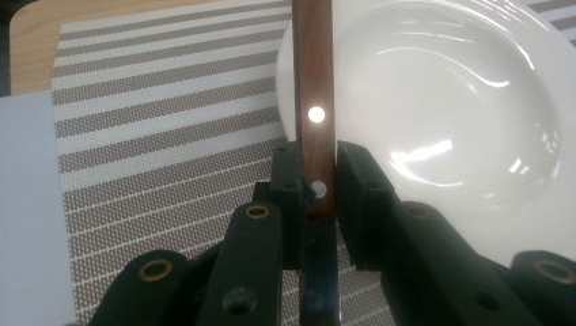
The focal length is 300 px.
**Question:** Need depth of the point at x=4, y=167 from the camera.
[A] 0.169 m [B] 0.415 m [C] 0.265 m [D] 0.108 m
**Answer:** A

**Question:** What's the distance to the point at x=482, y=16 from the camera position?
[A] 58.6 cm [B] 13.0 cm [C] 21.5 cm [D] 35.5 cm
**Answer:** C

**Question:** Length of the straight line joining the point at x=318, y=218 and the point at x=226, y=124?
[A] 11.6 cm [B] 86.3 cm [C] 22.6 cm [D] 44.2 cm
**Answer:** A

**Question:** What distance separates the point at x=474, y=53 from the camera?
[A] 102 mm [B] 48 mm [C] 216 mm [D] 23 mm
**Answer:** C

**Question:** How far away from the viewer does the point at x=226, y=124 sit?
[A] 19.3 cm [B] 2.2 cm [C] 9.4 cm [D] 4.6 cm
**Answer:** A

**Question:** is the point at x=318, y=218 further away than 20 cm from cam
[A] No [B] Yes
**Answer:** A

